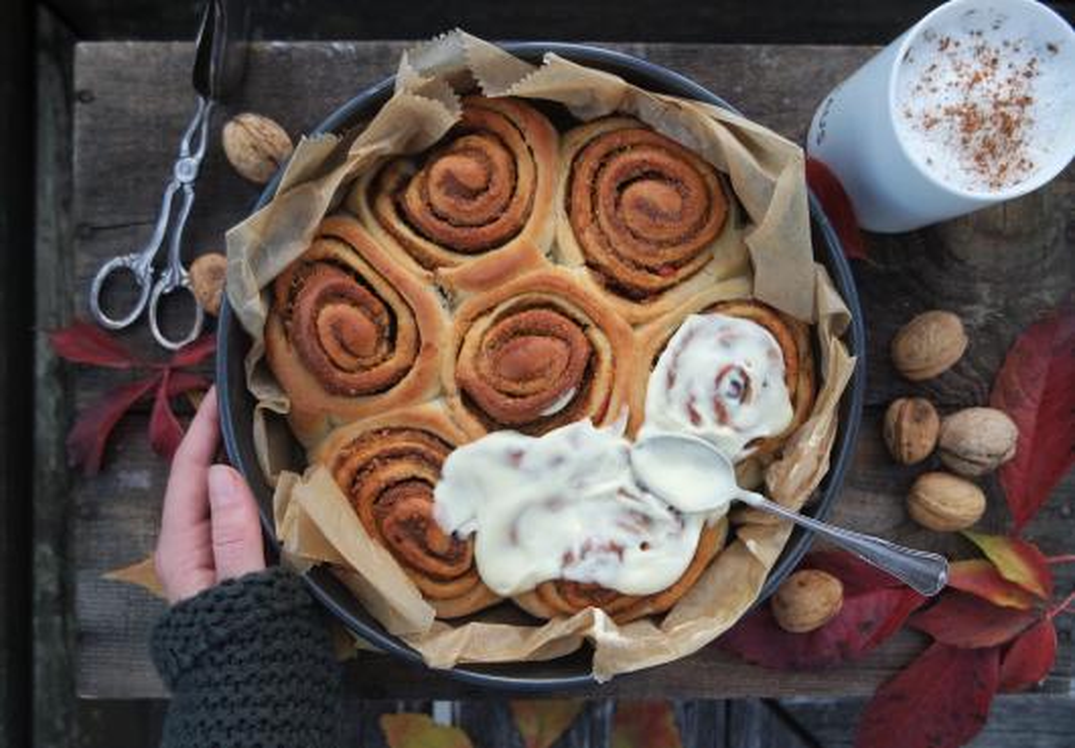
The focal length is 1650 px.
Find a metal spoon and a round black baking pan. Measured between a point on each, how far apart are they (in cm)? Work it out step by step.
Metal spoon: pixel (721, 491), depth ≈ 66.4 cm
Round black baking pan: pixel (570, 663), depth ≈ 68.1 cm
Difference across the image ≈ 9.4 cm
Depth difference = 68.1 - 66.4 = 1.7 cm
Straight-line distance = sqrt(difference across the image^2 + depth difference^2) = sqrt(9.4^2 + 1.7^2) = 9.6 cm
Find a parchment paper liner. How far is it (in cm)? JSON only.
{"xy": [775, 286], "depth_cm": 67.2}
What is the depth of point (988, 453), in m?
0.714
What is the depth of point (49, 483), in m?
0.942
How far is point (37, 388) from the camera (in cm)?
94.4
